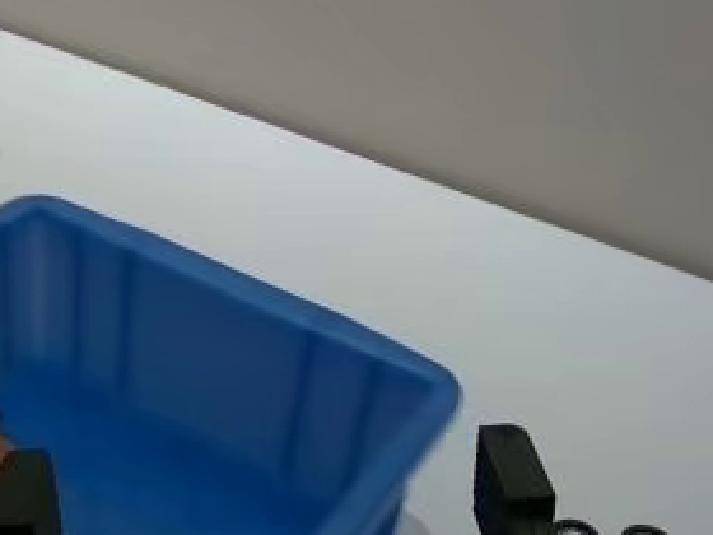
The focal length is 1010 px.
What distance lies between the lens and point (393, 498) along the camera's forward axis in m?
0.280

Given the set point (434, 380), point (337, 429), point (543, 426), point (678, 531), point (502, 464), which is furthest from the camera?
point (543, 426)

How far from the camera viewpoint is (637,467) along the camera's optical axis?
415mm

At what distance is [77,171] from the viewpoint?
0.536 meters

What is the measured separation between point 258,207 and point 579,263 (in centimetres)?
16.9

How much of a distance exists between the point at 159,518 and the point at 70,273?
0.317 feet

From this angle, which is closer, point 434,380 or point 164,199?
point 434,380

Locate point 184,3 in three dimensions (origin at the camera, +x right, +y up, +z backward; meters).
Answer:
(-0.110, 0.169, -0.628)

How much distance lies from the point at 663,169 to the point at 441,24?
14.1 centimetres

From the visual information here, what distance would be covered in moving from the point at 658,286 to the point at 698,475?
0.137 metres

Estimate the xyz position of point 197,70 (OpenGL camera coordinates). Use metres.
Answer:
(-0.104, 0.129, -0.644)

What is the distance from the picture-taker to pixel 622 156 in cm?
55.1

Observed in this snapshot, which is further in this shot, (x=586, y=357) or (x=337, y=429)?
(x=586, y=357)

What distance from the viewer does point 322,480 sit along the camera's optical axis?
1.170ft

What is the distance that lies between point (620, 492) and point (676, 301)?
150mm

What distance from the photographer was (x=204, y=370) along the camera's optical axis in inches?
14.26

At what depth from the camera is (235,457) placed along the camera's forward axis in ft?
1.211

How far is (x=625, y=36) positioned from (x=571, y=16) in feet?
0.094

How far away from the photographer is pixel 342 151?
1.990 feet

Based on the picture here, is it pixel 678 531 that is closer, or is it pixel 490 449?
pixel 490 449

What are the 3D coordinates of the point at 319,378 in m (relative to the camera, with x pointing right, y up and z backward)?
(-0.013, -0.037, -0.340)

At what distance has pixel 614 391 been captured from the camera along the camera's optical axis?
45.4 centimetres

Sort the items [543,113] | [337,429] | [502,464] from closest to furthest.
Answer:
1. [502,464]
2. [337,429]
3. [543,113]
